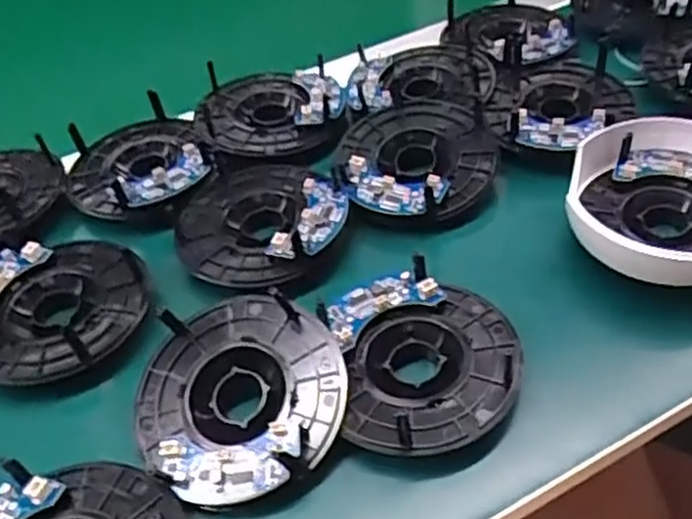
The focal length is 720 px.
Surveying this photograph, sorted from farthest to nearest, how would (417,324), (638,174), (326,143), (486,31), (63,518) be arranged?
(486,31), (326,143), (638,174), (417,324), (63,518)

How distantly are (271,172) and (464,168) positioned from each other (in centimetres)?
12.3

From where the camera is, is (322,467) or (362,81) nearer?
(322,467)

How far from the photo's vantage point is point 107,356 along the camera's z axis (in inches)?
15.23

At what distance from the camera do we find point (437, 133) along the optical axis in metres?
0.473

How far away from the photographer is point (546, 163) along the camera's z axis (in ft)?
1.499

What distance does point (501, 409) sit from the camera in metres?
0.327

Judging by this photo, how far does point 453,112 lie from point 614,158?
110 millimetres

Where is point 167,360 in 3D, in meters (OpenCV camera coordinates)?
(-0.088, 0.051, 0.366)

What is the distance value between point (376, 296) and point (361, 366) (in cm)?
3.8

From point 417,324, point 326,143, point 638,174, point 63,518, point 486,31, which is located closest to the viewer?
point 63,518

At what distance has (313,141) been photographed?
491mm

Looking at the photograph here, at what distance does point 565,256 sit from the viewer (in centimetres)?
41.6

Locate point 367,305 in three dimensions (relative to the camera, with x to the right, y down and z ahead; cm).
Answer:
(1.1, 2.4, 36.7)

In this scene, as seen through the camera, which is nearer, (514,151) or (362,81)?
(514,151)

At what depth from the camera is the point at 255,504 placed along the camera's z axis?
1.041 feet

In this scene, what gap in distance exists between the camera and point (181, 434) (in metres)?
0.338

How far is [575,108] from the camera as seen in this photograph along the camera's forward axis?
49.4cm

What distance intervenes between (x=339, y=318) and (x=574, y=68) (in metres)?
0.276

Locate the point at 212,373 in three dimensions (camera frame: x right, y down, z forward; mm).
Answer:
(-64, 56, 357)

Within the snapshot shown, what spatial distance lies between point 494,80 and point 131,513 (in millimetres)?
364

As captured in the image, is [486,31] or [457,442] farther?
[486,31]

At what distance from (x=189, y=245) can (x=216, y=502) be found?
0.164 metres
